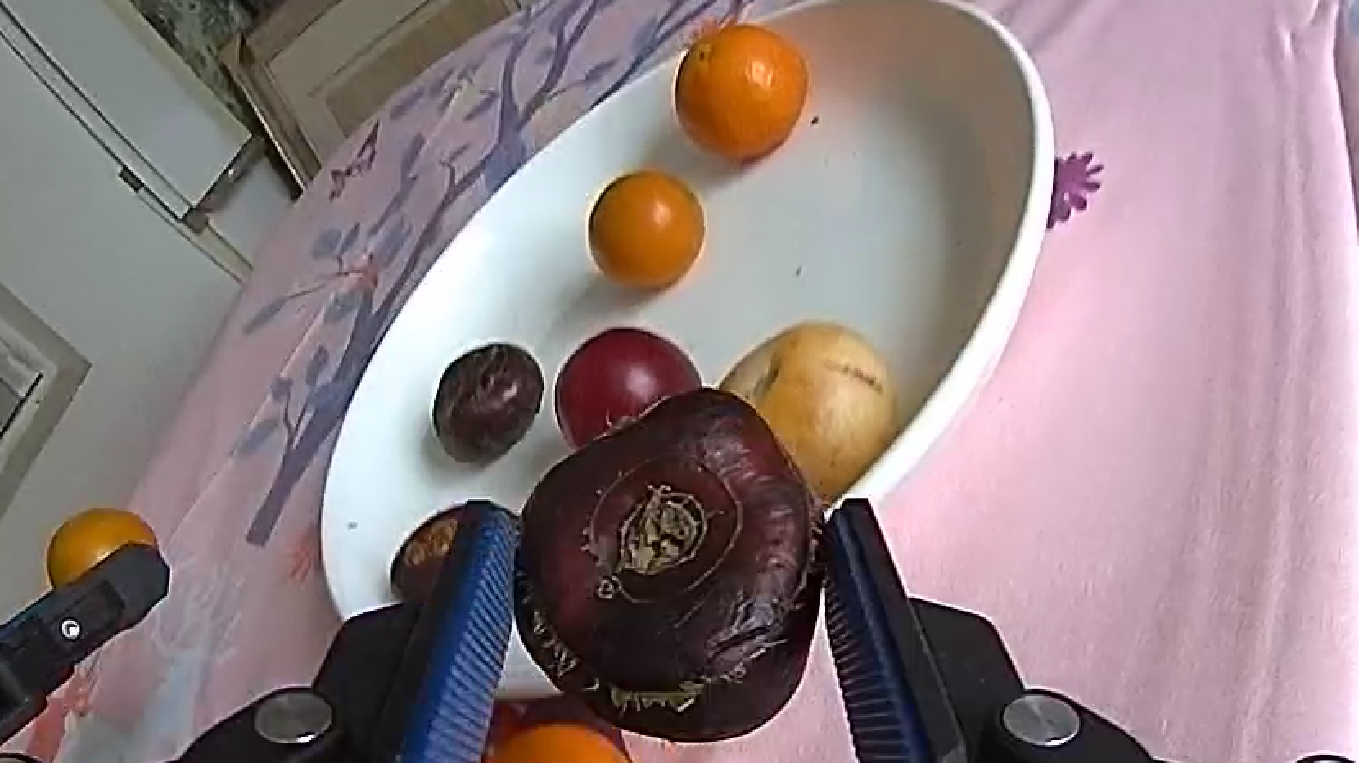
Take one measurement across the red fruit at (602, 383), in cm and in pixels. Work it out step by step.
Physical span ≈ 3.5 cm
Edge pixels: (555, 407), (675, 347)
Span in the image = √((675 − 555)² + (407 − 347)²) = 134 px
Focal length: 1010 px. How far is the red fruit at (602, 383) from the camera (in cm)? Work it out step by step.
Depth = focal length × physical span / span in the image = 1010 × 3.5 / 134 = 26.4 cm
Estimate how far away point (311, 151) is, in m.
1.540
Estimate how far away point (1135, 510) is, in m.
0.179
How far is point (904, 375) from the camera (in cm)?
23.7
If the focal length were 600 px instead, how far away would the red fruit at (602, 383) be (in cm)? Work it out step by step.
Depth = focal length × physical span / span in the image = 600 × 3.5 / 134 = 15.7 cm
